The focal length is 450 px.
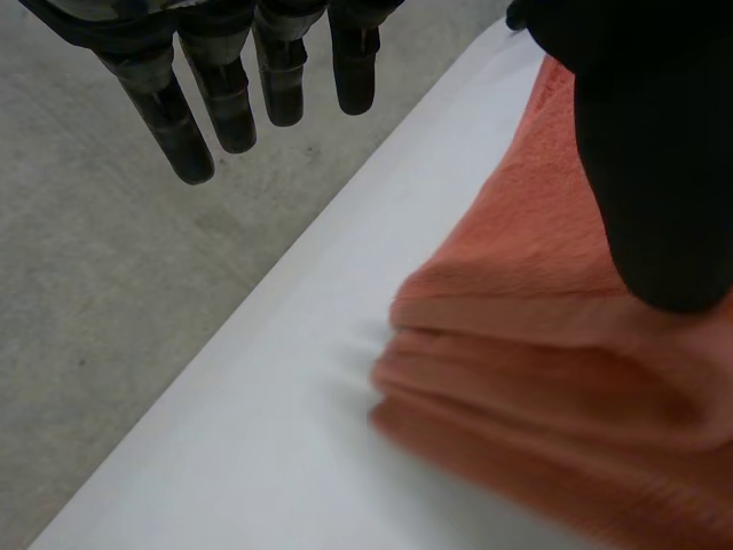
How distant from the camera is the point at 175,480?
13.83 inches

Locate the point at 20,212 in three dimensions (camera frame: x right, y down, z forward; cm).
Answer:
(-40.0, -7.6, 51.2)

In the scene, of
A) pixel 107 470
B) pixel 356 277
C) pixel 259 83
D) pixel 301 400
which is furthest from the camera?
pixel 259 83

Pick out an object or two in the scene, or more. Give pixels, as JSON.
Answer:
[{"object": "stacked orange layers", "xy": [540, 343]}]

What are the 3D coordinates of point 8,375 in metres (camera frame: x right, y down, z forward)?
(-0.410, 0.110, 0.509)

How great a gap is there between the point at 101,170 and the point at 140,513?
1.331 feet

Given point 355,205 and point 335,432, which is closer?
point 335,432

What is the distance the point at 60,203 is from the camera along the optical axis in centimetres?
53.1

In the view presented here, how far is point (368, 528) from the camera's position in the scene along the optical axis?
185 mm

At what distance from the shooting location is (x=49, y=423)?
1.733ft

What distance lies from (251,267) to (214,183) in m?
0.126

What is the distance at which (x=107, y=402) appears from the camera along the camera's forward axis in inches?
21.93

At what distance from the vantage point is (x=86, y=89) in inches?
21.36

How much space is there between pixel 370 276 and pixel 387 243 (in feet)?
0.136

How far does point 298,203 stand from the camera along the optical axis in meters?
0.678

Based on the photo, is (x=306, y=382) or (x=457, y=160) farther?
(x=457, y=160)

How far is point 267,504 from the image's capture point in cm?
24.6

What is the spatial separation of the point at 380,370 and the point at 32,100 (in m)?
0.541
